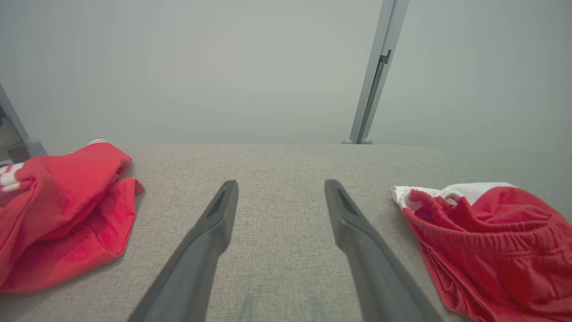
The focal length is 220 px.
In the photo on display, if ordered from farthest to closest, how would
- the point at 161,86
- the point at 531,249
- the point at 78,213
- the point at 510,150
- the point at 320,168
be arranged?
1. the point at 161,86
2. the point at 510,150
3. the point at 320,168
4. the point at 78,213
5. the point at 531,249

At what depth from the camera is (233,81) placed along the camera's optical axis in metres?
0.575

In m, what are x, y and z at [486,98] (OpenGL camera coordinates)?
(0.644, 0.238, -0.684)

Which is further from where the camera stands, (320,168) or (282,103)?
(282,103)

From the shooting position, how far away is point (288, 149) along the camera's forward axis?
35.7cm

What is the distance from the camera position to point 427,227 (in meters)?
0.186

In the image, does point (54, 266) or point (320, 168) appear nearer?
point (54, 266)

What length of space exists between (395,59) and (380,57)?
0.043 metres

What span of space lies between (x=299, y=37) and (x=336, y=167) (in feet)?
1.308

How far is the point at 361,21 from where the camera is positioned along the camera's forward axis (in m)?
0.538

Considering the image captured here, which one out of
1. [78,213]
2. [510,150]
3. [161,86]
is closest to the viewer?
[78,213]

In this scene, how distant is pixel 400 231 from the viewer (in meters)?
0.218

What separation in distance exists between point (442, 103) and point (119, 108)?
94.7 cm

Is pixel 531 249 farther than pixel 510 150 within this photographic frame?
No

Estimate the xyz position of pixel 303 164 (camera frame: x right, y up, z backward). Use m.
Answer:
(0.024, 0.010, -0.317)

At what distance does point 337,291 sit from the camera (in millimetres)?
165

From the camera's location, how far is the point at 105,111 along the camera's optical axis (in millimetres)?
573

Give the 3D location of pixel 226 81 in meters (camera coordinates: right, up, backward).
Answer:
(-0.158, 0.237, -0.573)

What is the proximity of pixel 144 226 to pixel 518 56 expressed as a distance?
3.309 ft

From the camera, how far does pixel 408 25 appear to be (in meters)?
0.559

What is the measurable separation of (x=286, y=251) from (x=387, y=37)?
632mm

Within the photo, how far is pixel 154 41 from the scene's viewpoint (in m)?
0.505

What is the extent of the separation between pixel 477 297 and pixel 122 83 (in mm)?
745
